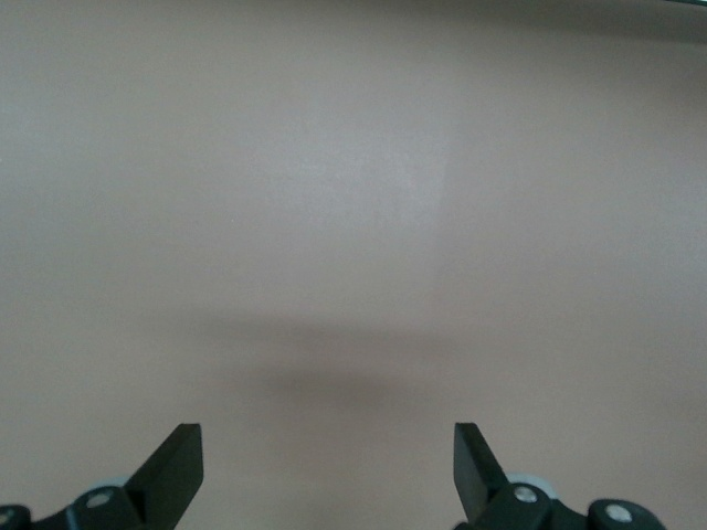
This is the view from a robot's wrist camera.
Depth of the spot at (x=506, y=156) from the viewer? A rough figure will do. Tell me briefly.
From the lens, the spot at (x=506, y=156) is about 56 cm away.
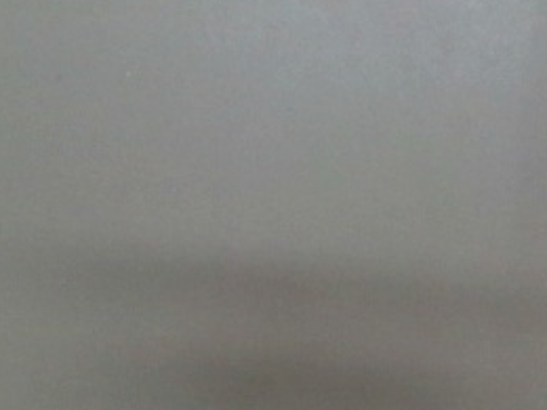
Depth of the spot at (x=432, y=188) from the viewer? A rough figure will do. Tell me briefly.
From the lens, the spot at (x=432, y=188) is about 55 cm away.
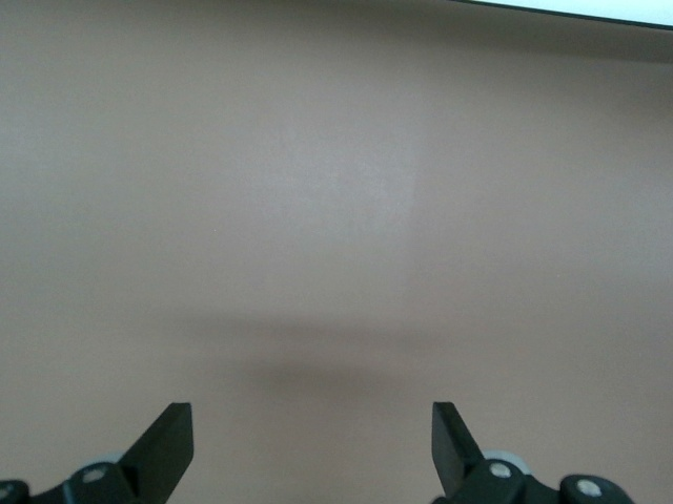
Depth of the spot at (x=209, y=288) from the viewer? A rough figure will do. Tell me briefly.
From the lens, the spot at (x=209, y=288) is about 57 cm away.
